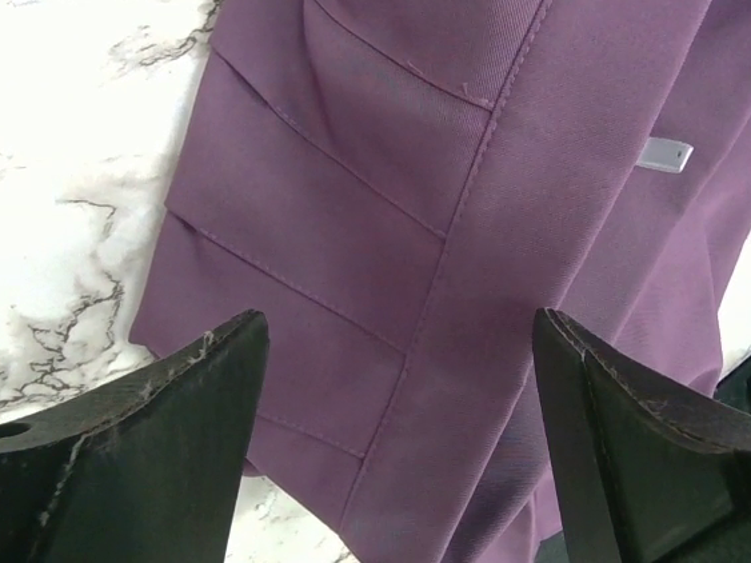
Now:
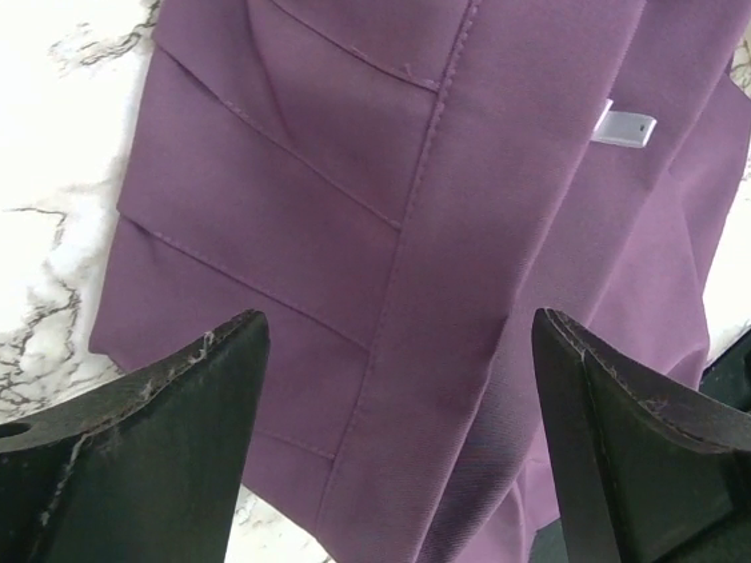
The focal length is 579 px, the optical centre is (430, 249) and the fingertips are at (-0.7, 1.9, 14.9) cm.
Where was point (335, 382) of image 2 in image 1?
[370, 383]
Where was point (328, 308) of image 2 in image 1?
[366, 312]
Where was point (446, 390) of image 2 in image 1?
[480, 395]
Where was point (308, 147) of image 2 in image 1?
[355, 156]
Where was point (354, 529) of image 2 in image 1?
[379, 528]
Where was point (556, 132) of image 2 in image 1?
[603, 155]
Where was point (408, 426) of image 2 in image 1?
[441, 428]
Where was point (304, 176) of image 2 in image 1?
[350, 184]
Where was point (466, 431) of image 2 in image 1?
[498, 435]
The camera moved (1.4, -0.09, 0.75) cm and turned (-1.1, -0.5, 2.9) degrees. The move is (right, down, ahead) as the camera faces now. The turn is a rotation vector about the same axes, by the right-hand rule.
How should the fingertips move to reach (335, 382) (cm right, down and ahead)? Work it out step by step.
Match in image 1: (370, 383)
Lens distortion: small
Without the rotation = (370, 383) rotated by (1.1, 0.5, -2.9) degrees = (382, 374)
Shift in x = 382 - 335 = 47 px
Pixels from centre = 382 - 430 = -48 px
Depth = (focal length * move right - pixels from centre * move ahead) / shift = (579 * 1.4 - (-48) * 0.75) / 47 = (810.6 - (-36)) / 47 = 846.6 / 47 = 18.0 cm
Right of the camera = (x - centre x) * depth / focal length = (335 - 430) * 18.0 / 579 = -3.0 cm
Down from the camera = (y - centre y) * depth / focal length = (382 - 249) * 18.0 / 579 = 4.1 cm
Offset = (right, down, depth) - fingertips = (-3.0, 4.1, 18.0) - (-0.7, 1.9, 14.9) = (-2.3, 2.2, 3.1) cm
Would the fingertips close on that exact spot? no
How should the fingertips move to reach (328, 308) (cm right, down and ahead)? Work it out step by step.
Match in image 1: (366, 312)
Lens distortion: small
Without the rotation = (366, 312) rotated by (1.1, 0.5, -2.9) degrees = (374, 304)
Shift in x = 374 - 328 = 46 px
Pixels from centre = 374 - 430 = -56 px
Depth = (focal length * move right - pixels from centre * move ahead) / shift = (579 * 1.4 - (-56) * 0.75) / 46 = (810.6 - (-42)) / 46 = 852.6 / 46 = 18.5 cm
Right of the camera = (x - centre x) * depth / focal length = (328 - 430) * 18.5 / 579 = -3.3 cm
Down from the camera = (y - centre y) * depth / focal length = (308 - 249) * 18.5 / 579 = 1.9 cm
Offset = (right, down, depth) - fingertips = (-3.3, 1.9, 18.5) - (-0.7, 1.9, 14.9) = (-2.6, 0.0, 3.6) cm
Would the fingertips close on that exact spot? no
